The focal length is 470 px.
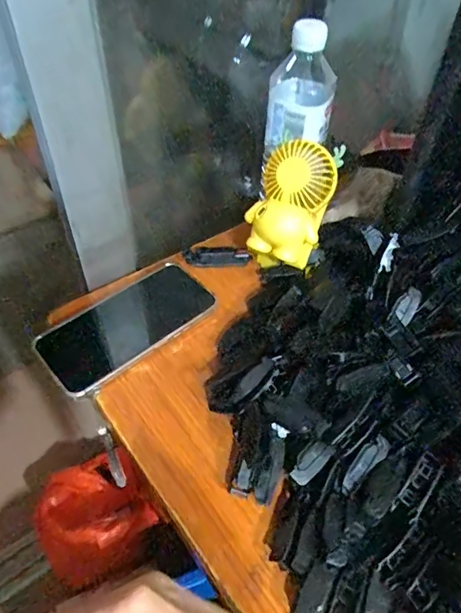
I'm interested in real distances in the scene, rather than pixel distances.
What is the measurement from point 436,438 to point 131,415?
0.234 meters

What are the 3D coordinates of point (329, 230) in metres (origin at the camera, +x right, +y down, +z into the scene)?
(0.114, -0.088, 0.540)

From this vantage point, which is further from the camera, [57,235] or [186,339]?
[57,235]

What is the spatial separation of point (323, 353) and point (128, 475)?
582 mm

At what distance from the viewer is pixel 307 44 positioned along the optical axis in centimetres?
43.7

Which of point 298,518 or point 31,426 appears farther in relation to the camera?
point 31,426

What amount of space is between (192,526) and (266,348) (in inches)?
5.92

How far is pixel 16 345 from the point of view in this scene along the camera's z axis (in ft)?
3.882

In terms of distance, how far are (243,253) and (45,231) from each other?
105.5 cm

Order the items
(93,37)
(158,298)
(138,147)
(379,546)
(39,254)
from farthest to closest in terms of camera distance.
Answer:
(39,254) → (138,147) → (158,298) → (93,37) → (379,546)

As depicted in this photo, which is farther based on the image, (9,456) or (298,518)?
(9,456)

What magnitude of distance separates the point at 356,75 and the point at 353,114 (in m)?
0.083

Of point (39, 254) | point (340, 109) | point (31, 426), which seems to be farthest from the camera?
point (39, 254)

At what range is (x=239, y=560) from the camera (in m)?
0.322

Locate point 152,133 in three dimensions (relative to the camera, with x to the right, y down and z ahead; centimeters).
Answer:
(-10.5, -23.4, 63.1)

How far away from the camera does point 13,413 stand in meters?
1.147

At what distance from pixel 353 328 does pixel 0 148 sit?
4.977 feet

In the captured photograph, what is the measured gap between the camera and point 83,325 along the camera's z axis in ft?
1.837

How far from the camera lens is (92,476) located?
0.816m

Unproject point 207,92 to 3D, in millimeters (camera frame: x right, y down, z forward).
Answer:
(-31, -288, 628)

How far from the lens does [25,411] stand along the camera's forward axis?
45.32 inches

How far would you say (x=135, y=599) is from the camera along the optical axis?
20.5cm

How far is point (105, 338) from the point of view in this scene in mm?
578
